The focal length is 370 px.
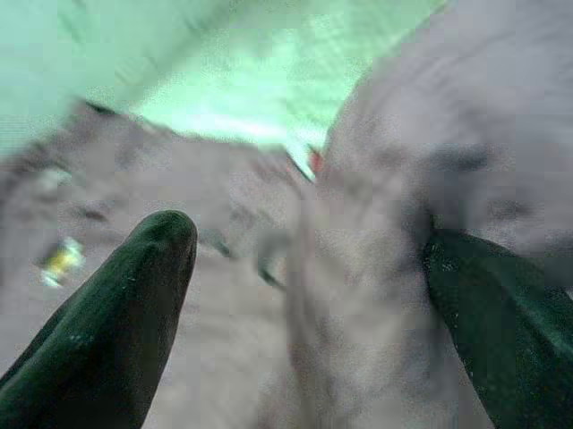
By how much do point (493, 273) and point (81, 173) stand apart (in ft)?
2.821

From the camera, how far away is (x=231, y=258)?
0.267 metres

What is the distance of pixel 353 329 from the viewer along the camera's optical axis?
0.099 meters

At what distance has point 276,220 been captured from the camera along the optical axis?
0.257 metres

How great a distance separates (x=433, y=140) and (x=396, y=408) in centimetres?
6.9

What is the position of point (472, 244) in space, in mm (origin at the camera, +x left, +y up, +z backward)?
(-41, -7, -81)

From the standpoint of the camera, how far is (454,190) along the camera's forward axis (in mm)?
94

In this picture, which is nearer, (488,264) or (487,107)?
(488,264)

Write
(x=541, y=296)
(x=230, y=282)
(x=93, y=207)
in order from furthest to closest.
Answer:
(x=93, y=207)
(x=230, y=282)
(x=541, y=296)

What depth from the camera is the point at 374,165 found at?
103 millimetres

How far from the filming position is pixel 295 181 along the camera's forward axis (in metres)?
0.274

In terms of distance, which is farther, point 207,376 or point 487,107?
point 207,376

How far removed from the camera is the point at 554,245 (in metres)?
0.087

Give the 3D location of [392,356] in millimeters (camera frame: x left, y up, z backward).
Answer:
(-26, -37, -91)

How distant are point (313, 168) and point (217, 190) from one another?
118 millimetres

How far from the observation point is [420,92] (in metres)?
0.102

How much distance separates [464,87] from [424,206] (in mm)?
35
